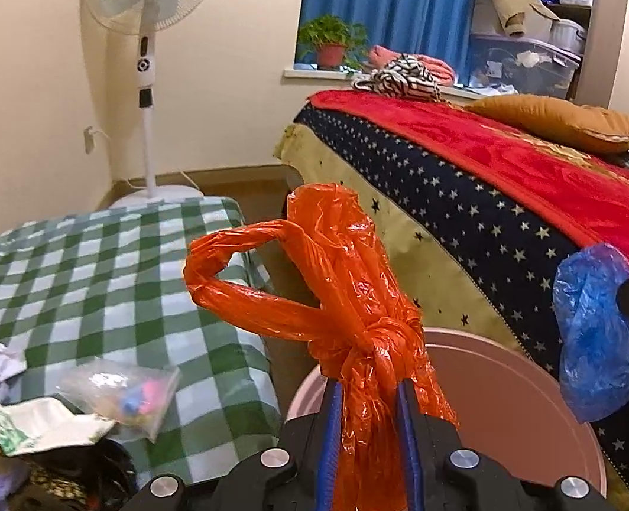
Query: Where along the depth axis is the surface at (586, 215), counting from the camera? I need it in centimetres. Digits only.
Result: 26.6
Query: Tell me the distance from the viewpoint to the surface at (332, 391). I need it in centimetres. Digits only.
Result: 10.6
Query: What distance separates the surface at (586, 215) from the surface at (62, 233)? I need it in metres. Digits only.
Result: 0.642
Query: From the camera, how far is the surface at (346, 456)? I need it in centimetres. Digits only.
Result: 10.6
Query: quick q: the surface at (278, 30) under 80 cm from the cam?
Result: no
